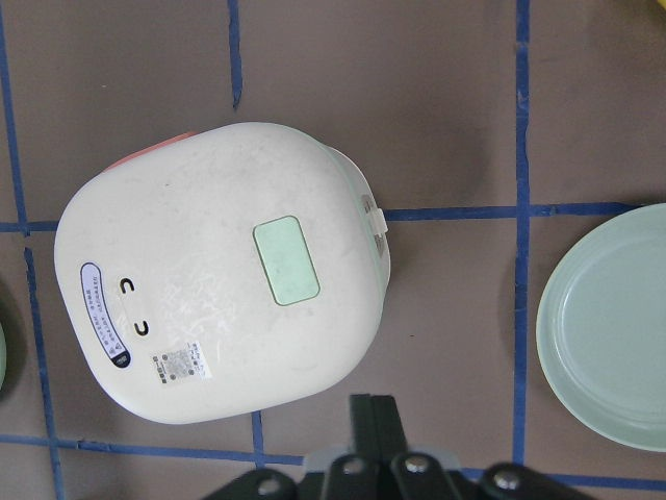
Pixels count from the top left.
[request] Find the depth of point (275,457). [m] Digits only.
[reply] 0.482
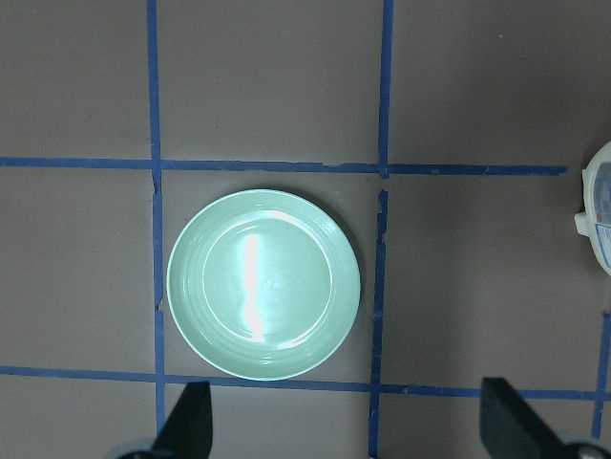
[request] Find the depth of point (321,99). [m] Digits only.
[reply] 0.457
